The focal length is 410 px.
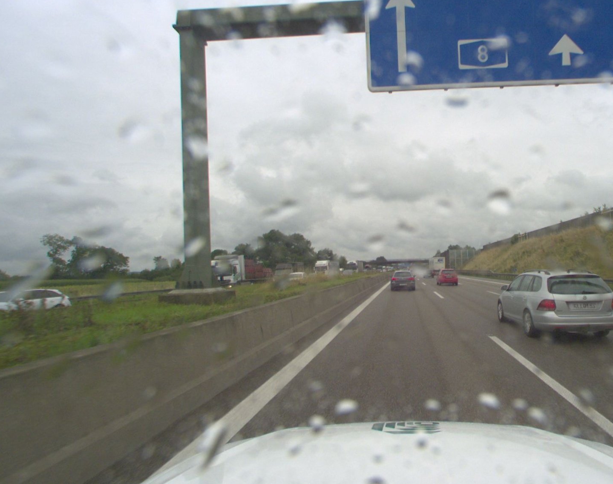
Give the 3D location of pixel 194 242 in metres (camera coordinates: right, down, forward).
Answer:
(-2.30, 0.03, 9.88)

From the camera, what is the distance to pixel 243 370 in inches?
248

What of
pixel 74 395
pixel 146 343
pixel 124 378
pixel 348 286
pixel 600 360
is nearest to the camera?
pixel 74 395

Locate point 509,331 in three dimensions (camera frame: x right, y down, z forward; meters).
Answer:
(4.72, 2.07, 8.78)

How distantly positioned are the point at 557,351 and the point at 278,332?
16.8ft

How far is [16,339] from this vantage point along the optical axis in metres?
5.07

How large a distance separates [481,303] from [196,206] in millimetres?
12031

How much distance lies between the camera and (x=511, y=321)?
9.48 m

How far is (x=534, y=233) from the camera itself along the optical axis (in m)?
72.1

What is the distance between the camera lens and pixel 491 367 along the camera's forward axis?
573 centimetres

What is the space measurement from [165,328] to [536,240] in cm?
7383

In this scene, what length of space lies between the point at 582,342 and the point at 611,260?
1247 inches

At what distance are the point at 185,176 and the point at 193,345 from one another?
5.54 m

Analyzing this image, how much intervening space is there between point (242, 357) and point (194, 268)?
12.8 feet

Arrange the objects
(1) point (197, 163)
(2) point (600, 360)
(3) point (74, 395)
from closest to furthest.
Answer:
1. (3) point (74, 395)
2. (2) point (600, 360)
3. (1) point (197, 163)

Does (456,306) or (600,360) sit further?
(456,306)

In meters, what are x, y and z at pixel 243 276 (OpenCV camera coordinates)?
(-5.83, 3.55, 44.47)

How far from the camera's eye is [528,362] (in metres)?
5.87

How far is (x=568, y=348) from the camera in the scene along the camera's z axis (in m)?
6.57

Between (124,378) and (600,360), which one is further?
(600,360)

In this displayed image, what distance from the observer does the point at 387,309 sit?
15089 mm

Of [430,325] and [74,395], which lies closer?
[74,395]

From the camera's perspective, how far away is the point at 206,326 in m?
5.55
